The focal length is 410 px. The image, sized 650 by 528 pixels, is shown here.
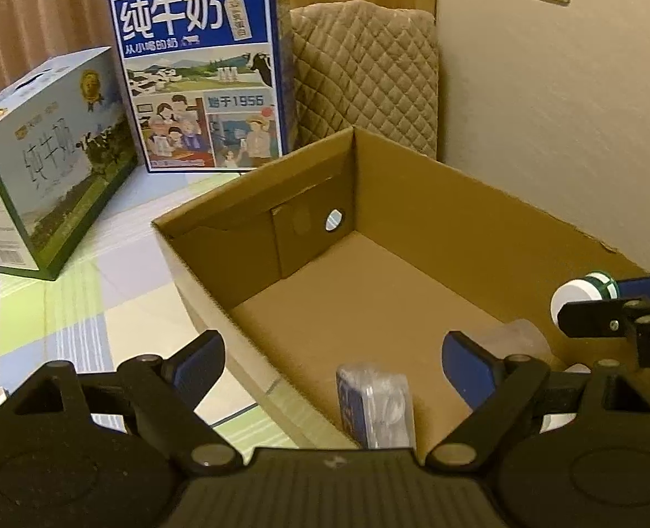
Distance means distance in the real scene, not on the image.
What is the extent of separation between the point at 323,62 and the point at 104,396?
0.643 meters

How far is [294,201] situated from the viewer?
37.0cm

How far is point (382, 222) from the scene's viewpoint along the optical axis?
1.400 feet

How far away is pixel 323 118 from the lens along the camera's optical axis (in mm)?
663

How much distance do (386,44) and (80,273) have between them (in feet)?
2.023

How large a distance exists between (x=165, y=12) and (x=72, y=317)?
0.375m

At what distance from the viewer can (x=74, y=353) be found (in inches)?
13.83

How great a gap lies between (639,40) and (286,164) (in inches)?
23.50

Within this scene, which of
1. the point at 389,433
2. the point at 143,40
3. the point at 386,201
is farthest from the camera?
the point at 143,40

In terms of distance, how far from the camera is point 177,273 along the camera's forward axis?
0.286 m

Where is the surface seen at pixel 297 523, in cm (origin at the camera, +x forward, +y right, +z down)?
(4.8, -0.4, 3.6)

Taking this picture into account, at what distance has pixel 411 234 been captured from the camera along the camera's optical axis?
1.315 feet

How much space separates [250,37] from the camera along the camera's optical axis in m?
0.433

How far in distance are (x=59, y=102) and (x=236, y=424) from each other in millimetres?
414

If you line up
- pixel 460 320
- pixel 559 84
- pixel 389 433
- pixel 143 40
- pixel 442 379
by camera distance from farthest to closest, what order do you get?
pixel 559 84 > pixel 143 40 > pixel 460 320 > pixel 442 379 > pixel 389 433

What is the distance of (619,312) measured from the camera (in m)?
0.150

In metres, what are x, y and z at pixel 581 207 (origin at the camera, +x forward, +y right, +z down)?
(0.683, 0.496, -0.103)

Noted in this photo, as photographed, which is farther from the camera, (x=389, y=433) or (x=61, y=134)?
(x=61, y=134)

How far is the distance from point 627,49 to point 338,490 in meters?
0.733

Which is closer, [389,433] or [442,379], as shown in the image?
[389,433]

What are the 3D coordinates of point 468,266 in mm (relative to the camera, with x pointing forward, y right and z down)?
(362, 130, 3)

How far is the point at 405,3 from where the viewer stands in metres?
0.692

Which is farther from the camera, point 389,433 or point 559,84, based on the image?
point 559,84
